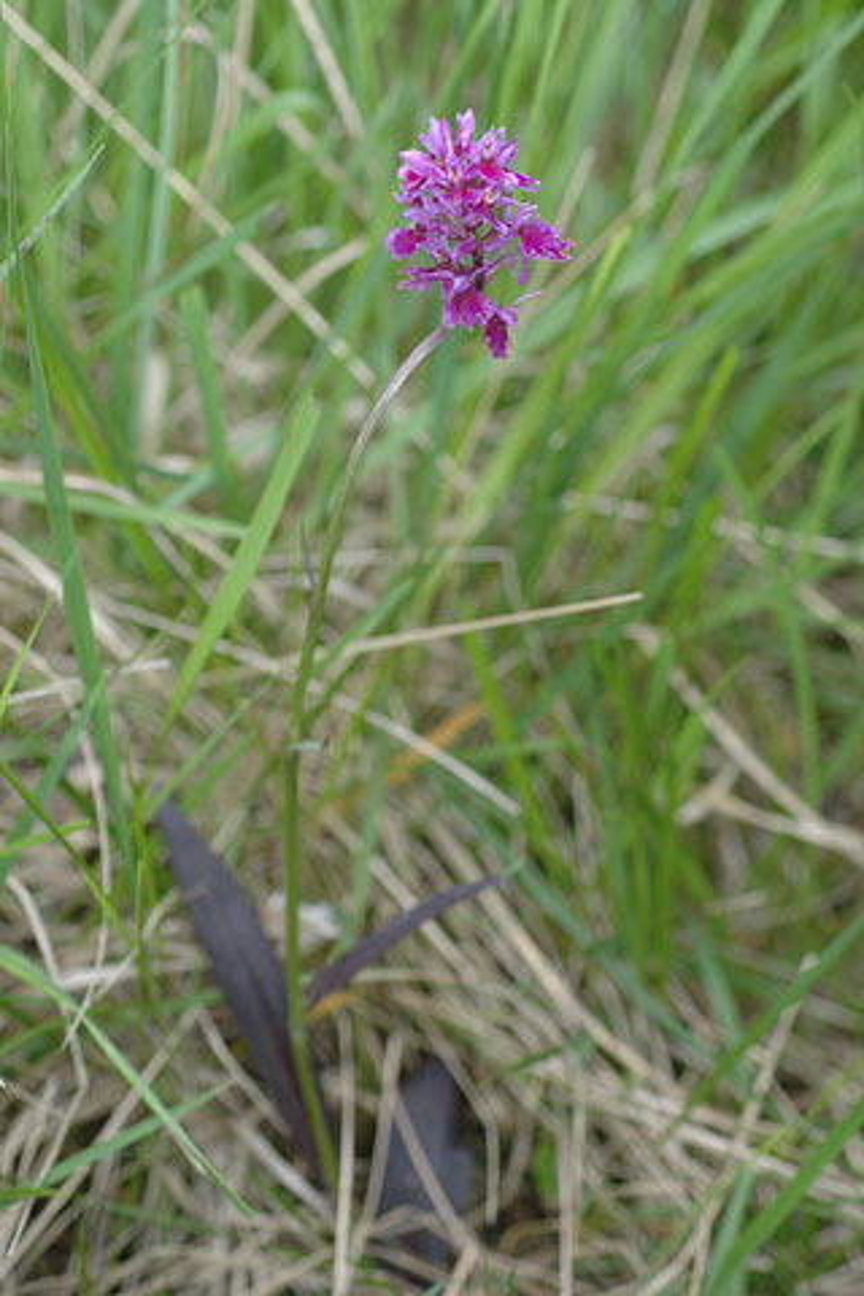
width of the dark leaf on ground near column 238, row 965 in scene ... 0.013 meters
